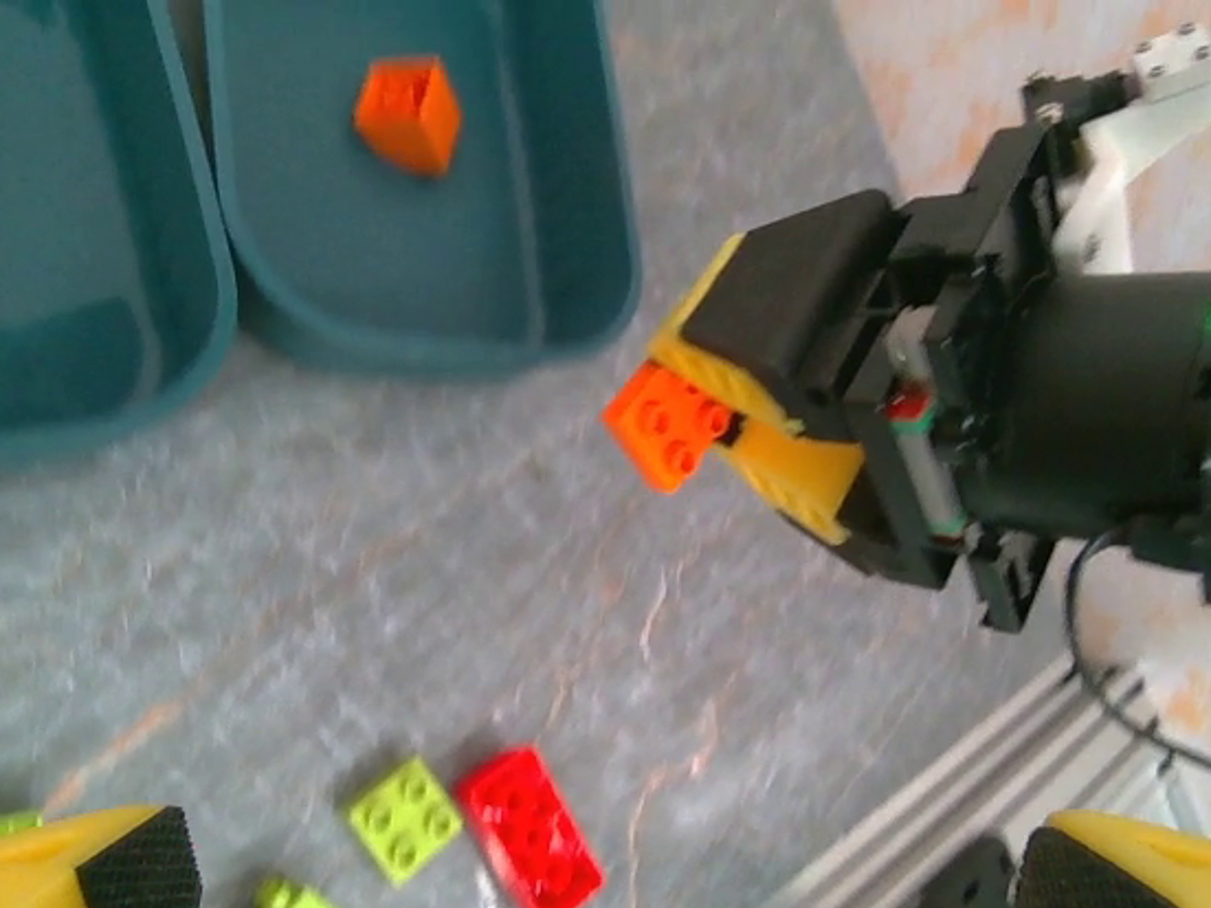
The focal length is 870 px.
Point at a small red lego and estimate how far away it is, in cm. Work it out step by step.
Position in the image: (535, 847)
Endpoints: (491, 861), (572, 817)
Span in pixels = √((572 − 491)² + (861 − 817)²) = 92 px
True span ≈ 3.5 cm
Distance = focal length × true span ÷ span in pixels = 870 × 3.5 ÷ 92 = 33.1 cm
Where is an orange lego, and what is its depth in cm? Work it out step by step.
Position in the image: (409, 111)
Endpoints: (396, 164), (422, 57)
Span in pixels = √((422 − 396)² + (164 − 57)²) = 110 px
True span ≈ 4.5 cm
Distance = focal length × true span ÷ span in pixels = 870 × 4.5 ÷ 110 = 35.6 cm
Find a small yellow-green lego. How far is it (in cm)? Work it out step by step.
Position in the image: (403, 818)
Endpoints: (367, 849), (445, 792)
Span in pixels = √((445 − 367)² + (849 − 792)²) = 97 px
True span ≈ 3.3 cm
Distance = focal length × true span ÷ span in pixels = 870 × 3.3 ÷ 97 = 29.6 cm
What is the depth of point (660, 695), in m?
0.402
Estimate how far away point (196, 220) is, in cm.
26.9
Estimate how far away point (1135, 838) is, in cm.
8.1
